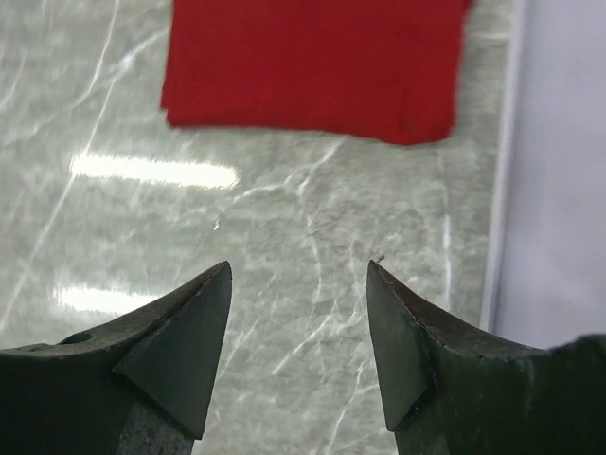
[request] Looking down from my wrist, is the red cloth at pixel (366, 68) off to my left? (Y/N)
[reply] N
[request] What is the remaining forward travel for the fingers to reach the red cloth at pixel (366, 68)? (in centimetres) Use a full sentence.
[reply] Counting only the direction the gripper points, the red cloth at pixel (366, 68) is ahead of the jaw tips by 24 cm.
